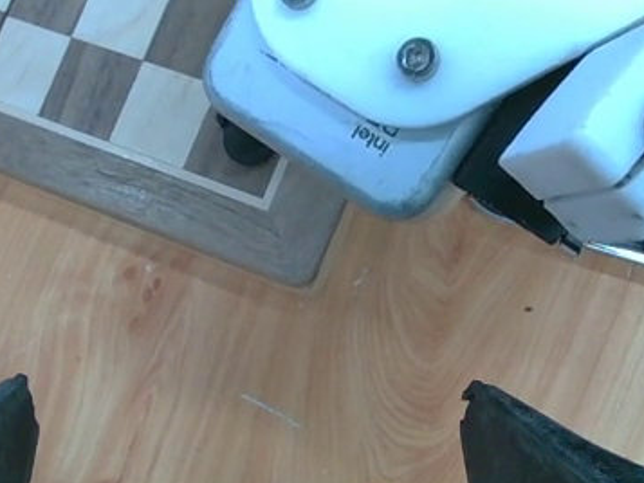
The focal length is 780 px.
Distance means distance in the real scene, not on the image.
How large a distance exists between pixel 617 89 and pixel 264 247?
0.170m

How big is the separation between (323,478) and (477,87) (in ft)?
0.610

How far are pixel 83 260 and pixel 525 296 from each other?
6.27 inches

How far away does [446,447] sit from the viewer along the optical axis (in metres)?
0.257

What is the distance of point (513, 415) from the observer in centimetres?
12.5

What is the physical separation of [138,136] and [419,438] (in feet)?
0.459

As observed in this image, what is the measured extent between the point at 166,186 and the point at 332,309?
7.1 cm

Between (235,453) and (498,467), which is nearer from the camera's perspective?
(498,467)

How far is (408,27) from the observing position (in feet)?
0.352

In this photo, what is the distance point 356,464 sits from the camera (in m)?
0.260

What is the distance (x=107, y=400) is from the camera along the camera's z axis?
0.277m

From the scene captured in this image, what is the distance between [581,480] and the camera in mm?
98

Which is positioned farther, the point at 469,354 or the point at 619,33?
the point at 469,354

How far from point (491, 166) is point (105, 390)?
0.674 feet

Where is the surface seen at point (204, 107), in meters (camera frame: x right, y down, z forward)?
(-0.040, -0.045, 0.266)

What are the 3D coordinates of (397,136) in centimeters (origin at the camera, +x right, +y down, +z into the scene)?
(1.0, -1.4, 11.0)

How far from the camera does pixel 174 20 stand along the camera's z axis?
0.274m

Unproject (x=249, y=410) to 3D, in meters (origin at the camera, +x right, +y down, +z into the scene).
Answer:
(-0.026, 0.059, 0.269)

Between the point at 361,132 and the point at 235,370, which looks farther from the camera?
the point at 235,370

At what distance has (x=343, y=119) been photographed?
11.2cm

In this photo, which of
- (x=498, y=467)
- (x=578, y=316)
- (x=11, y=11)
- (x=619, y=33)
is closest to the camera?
(x=619, y=33)

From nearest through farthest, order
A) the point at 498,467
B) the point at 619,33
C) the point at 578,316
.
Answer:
the point at 619,33 → the point at 498,467 → the point at 578,316

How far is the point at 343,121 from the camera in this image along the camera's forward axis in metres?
0.112
